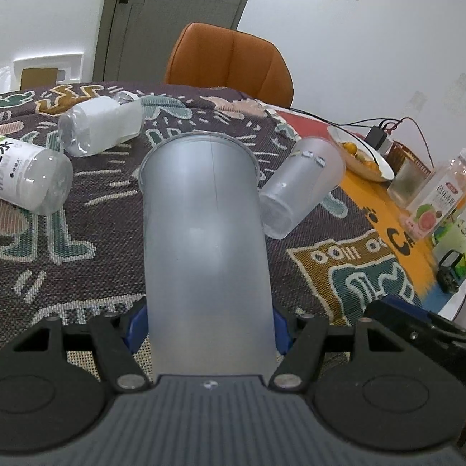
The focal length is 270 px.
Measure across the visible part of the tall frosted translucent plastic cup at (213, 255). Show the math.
Physical span ≈ 6.1 cm
Edge pixels: (144, 261), (266, 252)
Span in the image = √((266 - 144)² + (261 - 252)²) = 122 px
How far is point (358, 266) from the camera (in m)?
0.305
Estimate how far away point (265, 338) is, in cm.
11.0
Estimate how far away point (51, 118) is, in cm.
32.4
